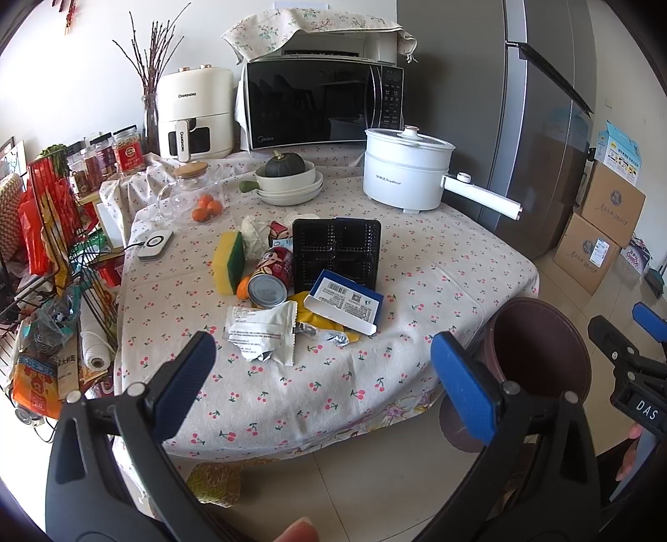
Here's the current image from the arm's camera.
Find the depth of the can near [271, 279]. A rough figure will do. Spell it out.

three hundred three millimetres

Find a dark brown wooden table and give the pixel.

not in the image

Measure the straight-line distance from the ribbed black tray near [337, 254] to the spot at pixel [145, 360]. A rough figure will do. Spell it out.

two hundred ninety-eight millimetres

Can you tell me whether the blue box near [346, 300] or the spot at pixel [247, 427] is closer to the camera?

the spot at pixel [247, 427]

